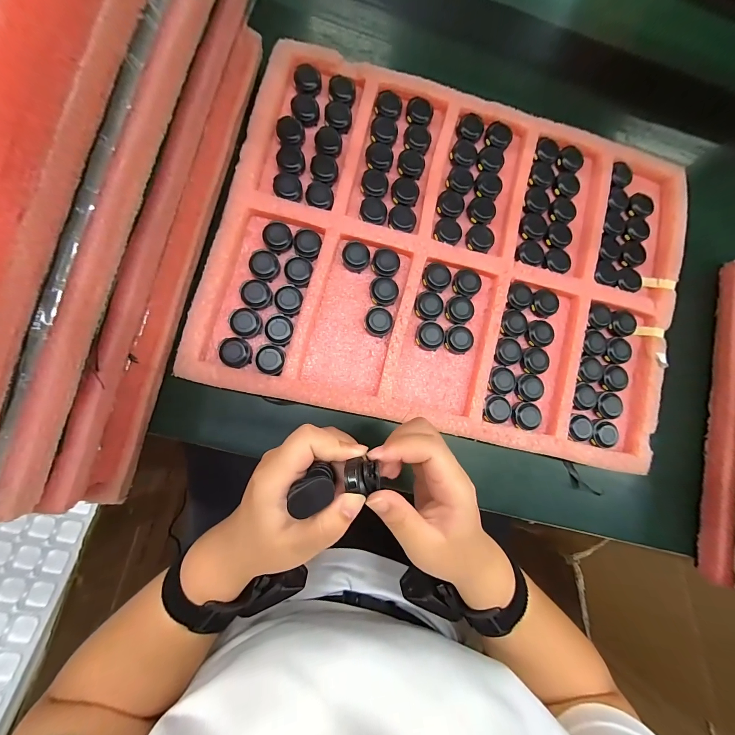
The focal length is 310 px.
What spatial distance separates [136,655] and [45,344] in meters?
0.273

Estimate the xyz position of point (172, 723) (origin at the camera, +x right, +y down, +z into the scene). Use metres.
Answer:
(-0.111, 0.203, 0.178)

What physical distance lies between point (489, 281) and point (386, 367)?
0.157 m

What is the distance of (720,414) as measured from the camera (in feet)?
1.189

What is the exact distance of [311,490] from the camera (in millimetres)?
187

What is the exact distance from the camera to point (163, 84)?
8.17 inches

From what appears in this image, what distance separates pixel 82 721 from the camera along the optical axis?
226mm

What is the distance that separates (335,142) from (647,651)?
1208 millimetres

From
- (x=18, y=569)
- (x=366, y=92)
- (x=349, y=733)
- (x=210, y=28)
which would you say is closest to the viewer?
(x=349, y=733)

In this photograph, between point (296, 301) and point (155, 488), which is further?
point (155, 488)

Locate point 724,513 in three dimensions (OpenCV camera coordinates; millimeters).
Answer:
(388, 158, 339)

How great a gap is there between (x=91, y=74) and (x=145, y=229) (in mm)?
83

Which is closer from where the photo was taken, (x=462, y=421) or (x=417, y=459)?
(x=417, y=459)

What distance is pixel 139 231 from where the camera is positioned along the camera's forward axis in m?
0.221

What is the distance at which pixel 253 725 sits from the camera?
182 mm

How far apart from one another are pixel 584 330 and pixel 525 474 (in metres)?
0.173

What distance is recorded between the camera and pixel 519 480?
1.167ft

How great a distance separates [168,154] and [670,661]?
4.069 ft

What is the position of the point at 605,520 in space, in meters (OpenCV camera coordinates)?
(0.280, 0.181, 0.368)

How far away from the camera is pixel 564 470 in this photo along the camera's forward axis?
13.94 inches

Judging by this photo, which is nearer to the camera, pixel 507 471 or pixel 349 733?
pixel 349 733

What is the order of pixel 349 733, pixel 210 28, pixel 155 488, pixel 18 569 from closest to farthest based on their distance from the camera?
1. pixel 349 733
2. pixel 210 28
3. pixel 18 569
4. pixel 155 488

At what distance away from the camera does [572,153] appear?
36.2 centimetres
